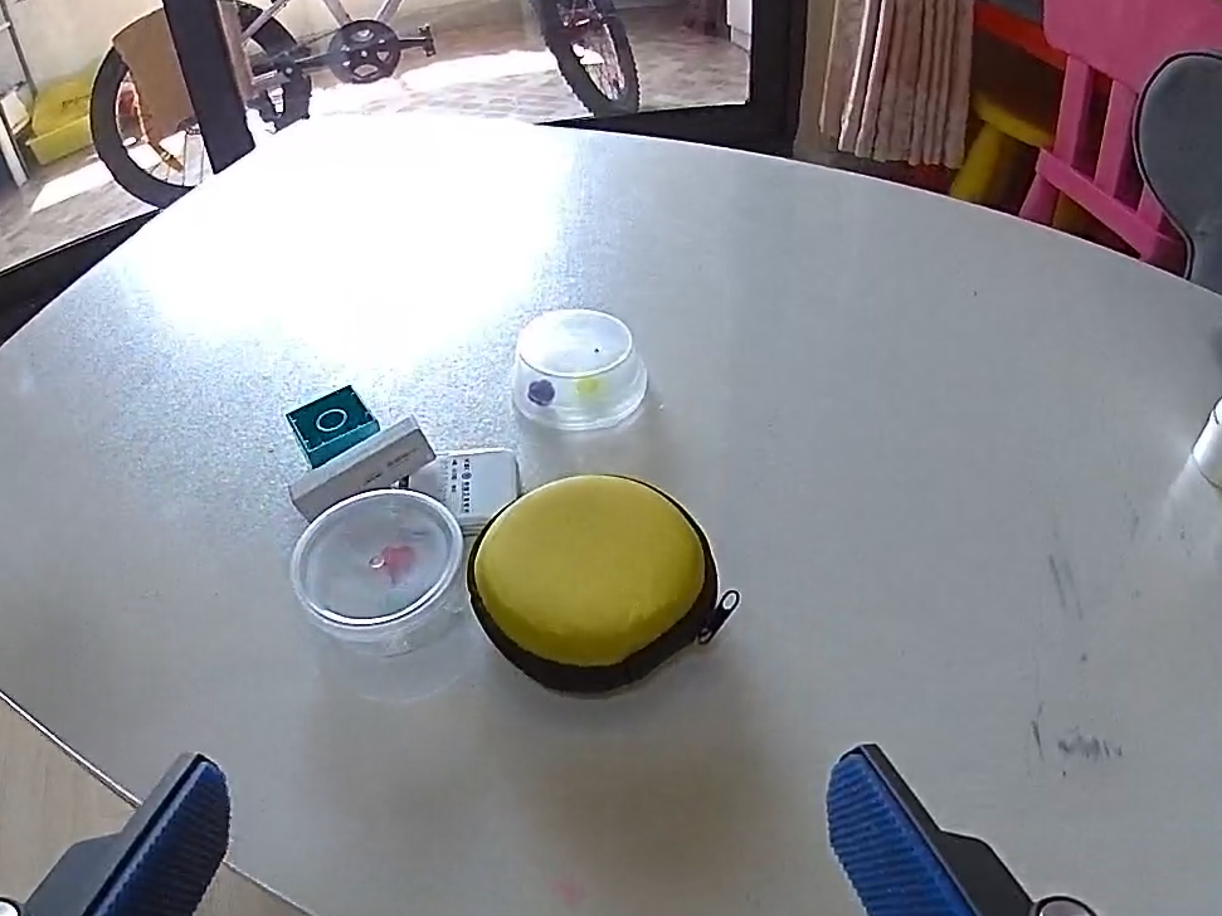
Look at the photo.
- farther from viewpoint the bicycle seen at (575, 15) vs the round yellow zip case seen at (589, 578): bicycle
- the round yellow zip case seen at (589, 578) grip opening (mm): 75
